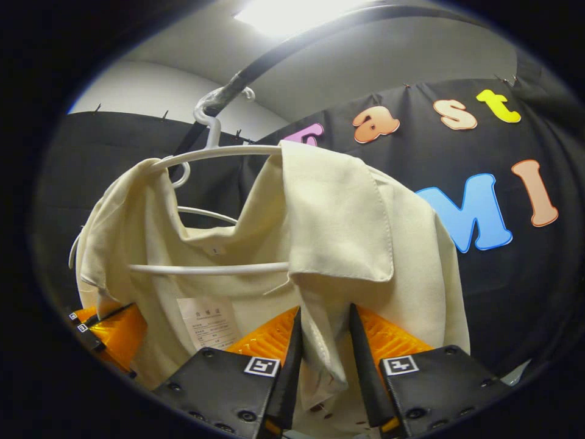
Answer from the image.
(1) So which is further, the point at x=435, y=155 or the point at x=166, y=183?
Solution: the point at x=435, y=155
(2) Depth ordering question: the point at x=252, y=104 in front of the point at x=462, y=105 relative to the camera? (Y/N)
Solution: N
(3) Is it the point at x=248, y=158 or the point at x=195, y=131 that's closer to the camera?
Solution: the point at x=195, y=131
